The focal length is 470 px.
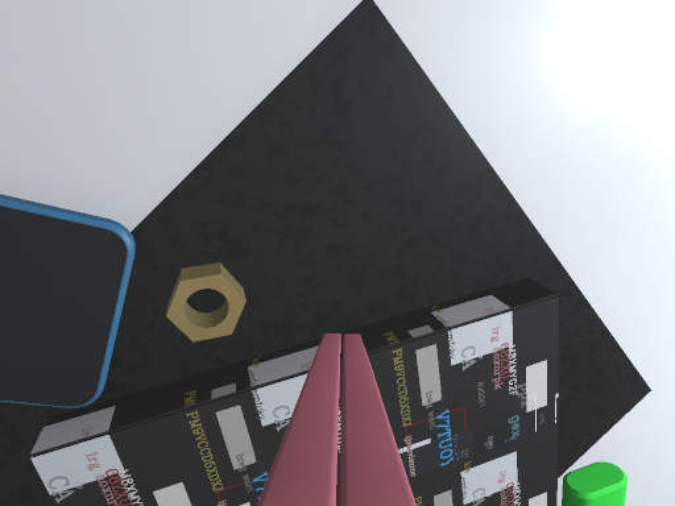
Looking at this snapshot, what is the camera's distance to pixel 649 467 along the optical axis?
0.311 m

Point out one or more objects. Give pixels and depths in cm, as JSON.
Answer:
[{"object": "charger", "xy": [595, 485], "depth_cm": 27.7}, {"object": "nut", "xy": [206, 320], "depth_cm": 18.4}, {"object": "book", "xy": [431, 382], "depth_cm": 20.7}]

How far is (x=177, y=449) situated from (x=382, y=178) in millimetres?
136

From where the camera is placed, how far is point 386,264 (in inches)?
8.14

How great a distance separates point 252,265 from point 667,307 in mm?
239

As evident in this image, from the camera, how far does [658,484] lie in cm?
32.0

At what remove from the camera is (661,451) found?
30.9cm

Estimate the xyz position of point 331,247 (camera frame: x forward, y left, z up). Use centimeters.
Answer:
(19.7, 0.3, 0.3)

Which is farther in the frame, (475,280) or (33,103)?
(475,280)

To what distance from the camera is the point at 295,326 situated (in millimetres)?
204

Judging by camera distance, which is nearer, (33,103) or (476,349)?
(33,103)

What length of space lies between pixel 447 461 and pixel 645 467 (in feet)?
0.588

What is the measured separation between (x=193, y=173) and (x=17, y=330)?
83 millimetres

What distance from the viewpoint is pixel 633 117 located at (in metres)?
0.221

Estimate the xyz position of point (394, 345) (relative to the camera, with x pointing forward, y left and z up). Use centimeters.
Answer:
(19.6, -2.4, -3.9)

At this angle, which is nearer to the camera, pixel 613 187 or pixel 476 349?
pixel 476 349

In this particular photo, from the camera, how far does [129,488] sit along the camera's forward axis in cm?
18.2

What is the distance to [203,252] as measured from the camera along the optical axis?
0.601 ft
